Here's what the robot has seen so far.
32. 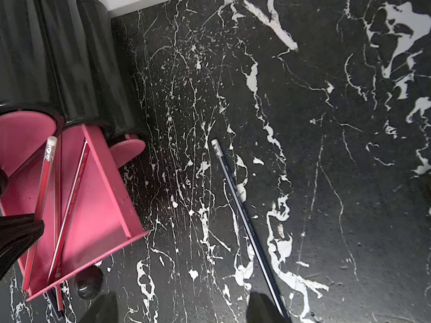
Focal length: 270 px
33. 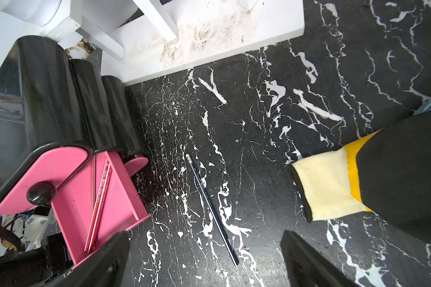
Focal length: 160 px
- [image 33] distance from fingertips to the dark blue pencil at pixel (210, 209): 19.1 centimetres
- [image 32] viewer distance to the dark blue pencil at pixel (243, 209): 26.9 centimetres
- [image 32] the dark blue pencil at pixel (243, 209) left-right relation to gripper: right
